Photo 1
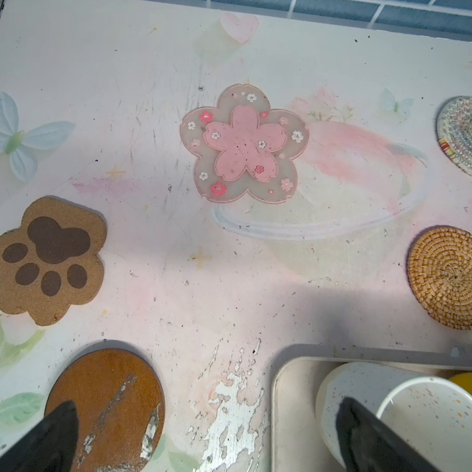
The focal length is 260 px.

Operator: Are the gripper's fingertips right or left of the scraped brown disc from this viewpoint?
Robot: right
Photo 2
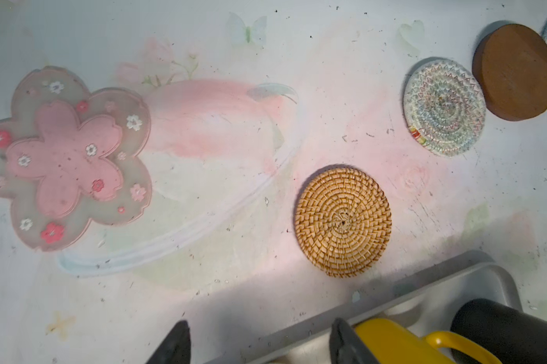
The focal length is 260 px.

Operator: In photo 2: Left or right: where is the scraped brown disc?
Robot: right
